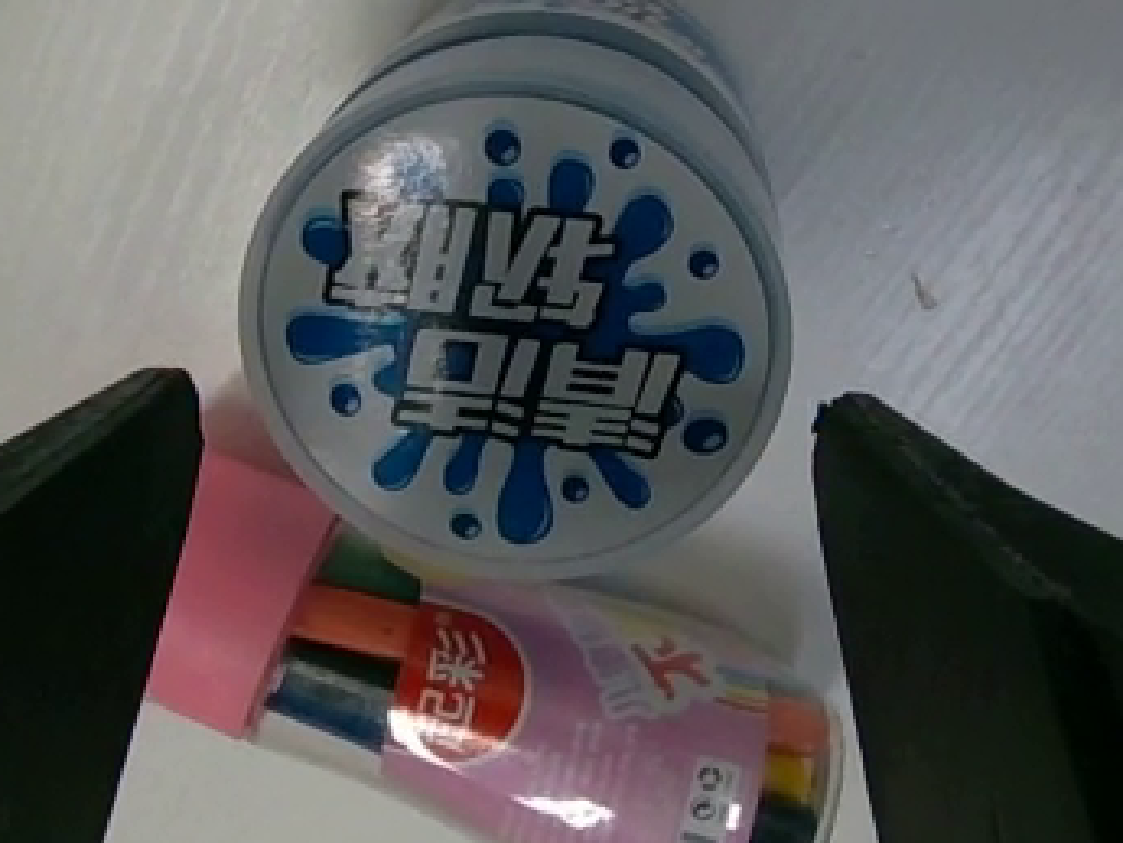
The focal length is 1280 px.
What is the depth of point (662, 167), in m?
0.135
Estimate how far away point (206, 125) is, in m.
0.212
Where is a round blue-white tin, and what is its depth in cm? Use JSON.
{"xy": [519, 301], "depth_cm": 14.2}
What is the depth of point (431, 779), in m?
0.204
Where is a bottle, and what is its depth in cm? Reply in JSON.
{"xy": [620, 743], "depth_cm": 20.2}
